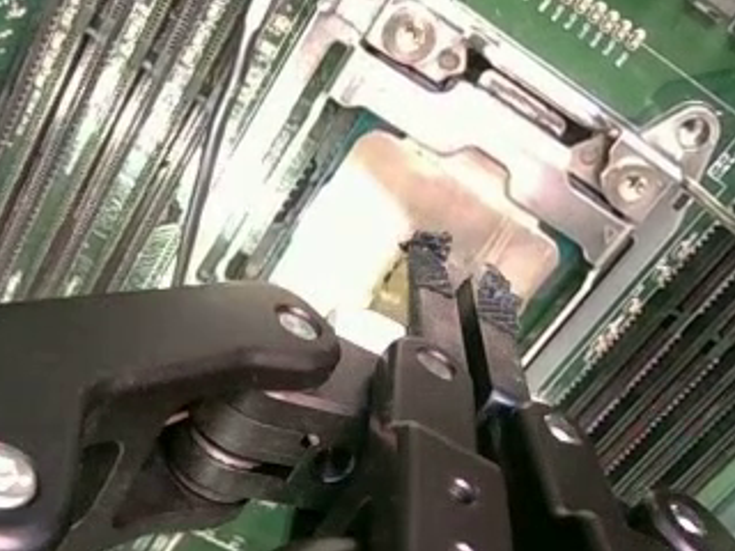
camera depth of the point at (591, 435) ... 18.7 cm
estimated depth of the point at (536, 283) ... 16.7 cm
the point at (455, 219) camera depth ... 16.3 cm
